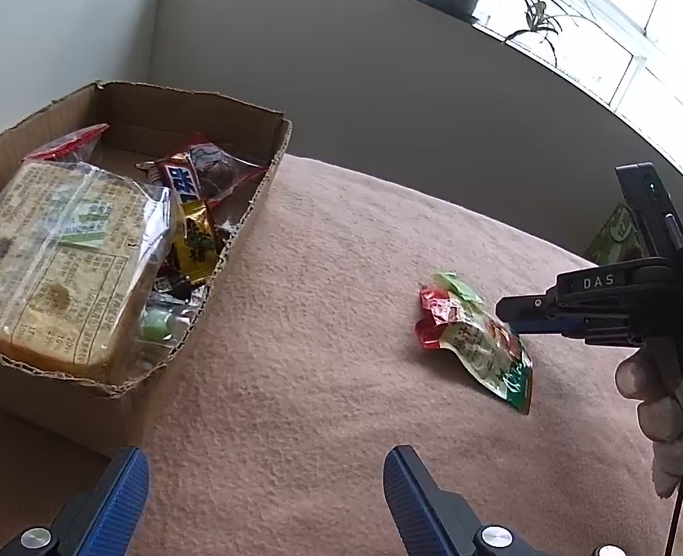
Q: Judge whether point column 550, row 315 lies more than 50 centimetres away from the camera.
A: no
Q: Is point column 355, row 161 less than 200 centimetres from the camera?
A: yes
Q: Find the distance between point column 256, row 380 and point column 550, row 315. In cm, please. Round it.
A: 20 centimetres
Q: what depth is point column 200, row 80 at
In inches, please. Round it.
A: 28 inches
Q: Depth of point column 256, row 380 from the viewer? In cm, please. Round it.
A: 19 centimetres
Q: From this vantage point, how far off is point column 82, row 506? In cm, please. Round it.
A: 7 centimetres
